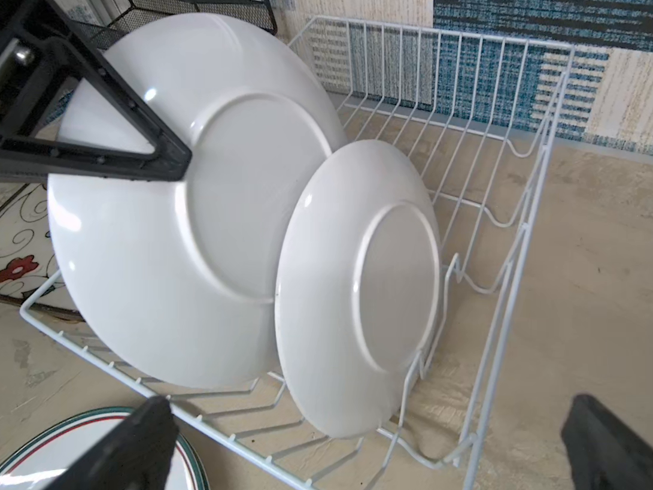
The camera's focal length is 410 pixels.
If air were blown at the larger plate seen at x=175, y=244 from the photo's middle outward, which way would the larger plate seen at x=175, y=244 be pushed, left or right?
left
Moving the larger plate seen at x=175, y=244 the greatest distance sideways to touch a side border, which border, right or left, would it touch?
right
